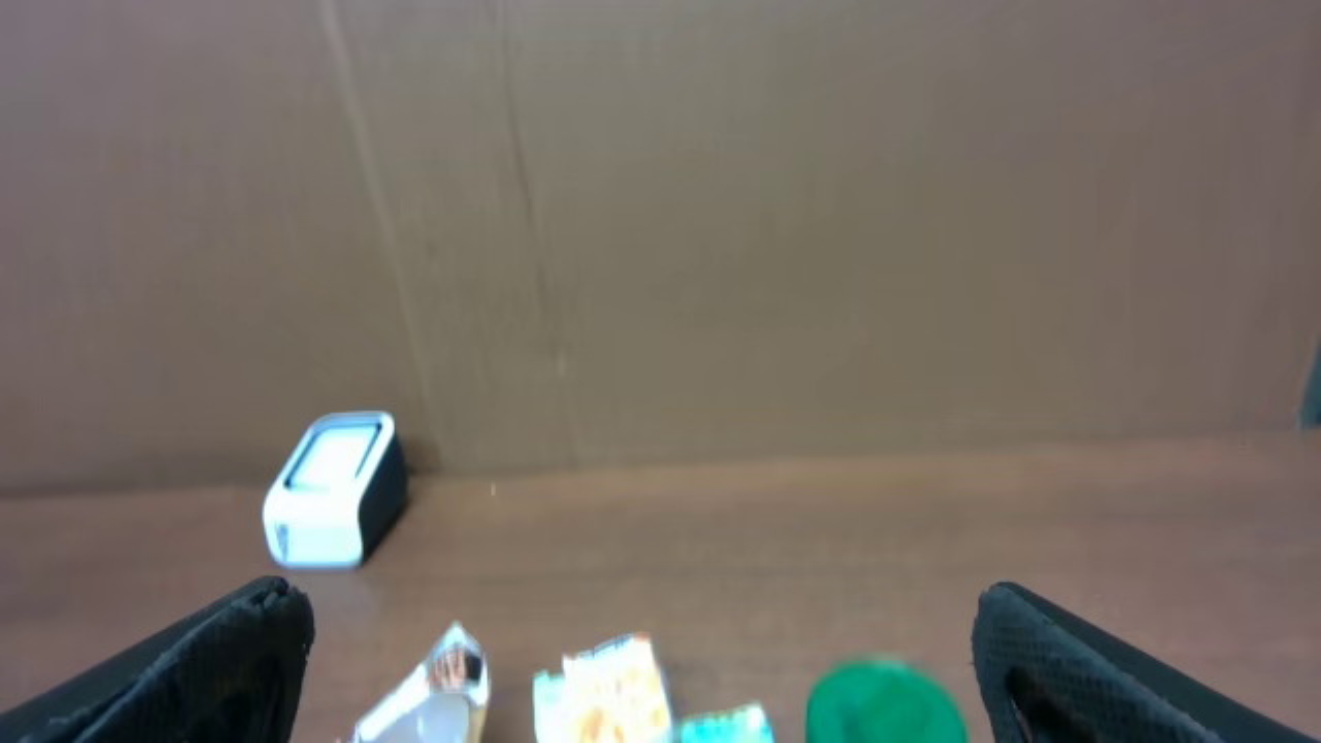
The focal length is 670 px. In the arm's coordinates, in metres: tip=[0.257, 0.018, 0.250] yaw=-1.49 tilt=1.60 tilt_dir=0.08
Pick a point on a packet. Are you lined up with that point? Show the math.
Packet: pixel (434, 708)
Going straight down, the gripper lands: below the image
Offset right in the image ≈ -0.138 m
Offset up in the image ≈ 0.168 m
Image right, in the arm's axes = (cos(yaw), sin(yaw)) = (cos(-1.49), sin(-1.49)) = (0.081, -0.997)
Image up, in the arm's axes = (-sin(yaw), cos(yaw)) = (0.997, 0.081)
Move = offset right × image right + offset up × image up = -0.138 × (0.081, -0.997) + 0.168 × (0.997, 0.081) = (0.156, 0.151) m
New position = tip + move = (0.257, 0.018) + (0.156, 0.151) = (0.413, 0.169) m
Distance to move = √(0.156² + 0.151²) = 0.217 m
Lined up (within 0.02 m)? 0.217 ≥ 0.02, so no
